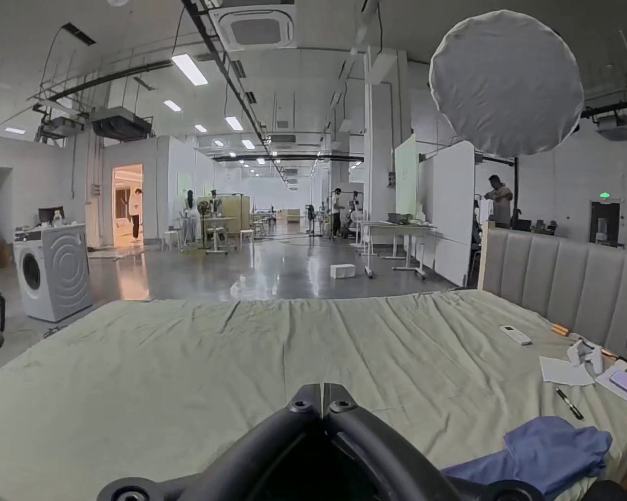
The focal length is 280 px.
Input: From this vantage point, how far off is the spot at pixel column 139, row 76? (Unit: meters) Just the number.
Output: 5.51
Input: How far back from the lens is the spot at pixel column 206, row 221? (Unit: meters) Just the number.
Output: 6.36
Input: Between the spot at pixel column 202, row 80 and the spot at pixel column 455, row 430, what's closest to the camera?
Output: spot at pixel column 455, row 430
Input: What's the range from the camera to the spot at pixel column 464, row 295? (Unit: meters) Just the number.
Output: 1.27
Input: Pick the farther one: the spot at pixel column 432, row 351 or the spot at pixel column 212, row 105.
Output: spot at pixel column 212, row 105
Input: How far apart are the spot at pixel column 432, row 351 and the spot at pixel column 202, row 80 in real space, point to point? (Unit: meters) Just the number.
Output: 5.58
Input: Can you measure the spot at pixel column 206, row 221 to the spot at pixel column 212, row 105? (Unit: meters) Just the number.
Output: 3.58
